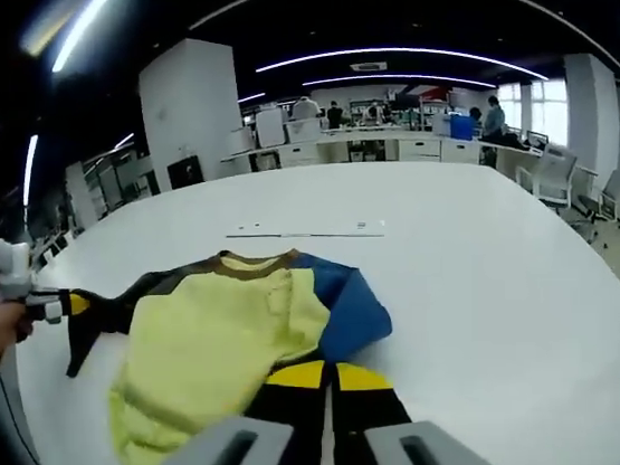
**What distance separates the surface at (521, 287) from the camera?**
18.9 centimeters

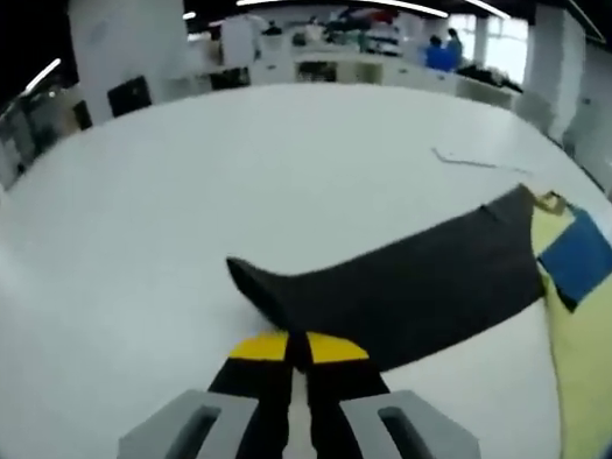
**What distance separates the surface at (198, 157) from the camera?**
38.7 centimeters

